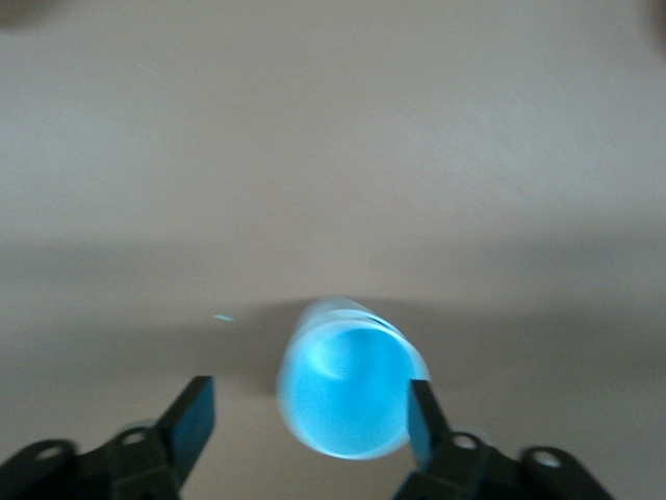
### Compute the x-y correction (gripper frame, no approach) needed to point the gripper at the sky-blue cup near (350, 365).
Right 0.021 metres, down 0.037 metres.

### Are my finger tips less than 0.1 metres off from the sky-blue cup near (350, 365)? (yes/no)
No.

